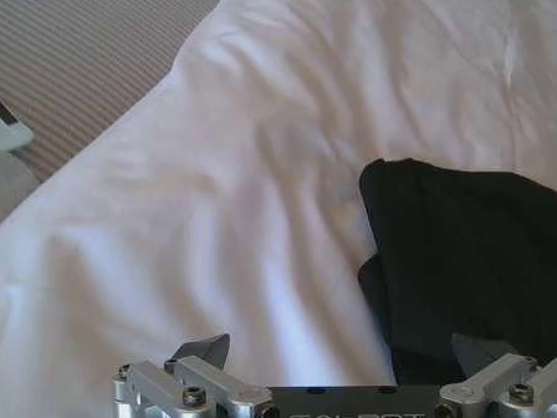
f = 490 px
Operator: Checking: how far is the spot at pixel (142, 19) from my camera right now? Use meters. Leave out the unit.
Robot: 0.633
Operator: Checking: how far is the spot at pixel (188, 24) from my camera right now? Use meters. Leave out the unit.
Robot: 0.675
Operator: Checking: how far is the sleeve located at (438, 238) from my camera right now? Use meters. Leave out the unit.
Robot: 0.333
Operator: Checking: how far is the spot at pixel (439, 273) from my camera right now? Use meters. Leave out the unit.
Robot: 0.323
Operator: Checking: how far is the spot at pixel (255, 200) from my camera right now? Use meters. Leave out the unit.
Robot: 0.294
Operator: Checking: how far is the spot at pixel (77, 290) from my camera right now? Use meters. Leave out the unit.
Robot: 0.223
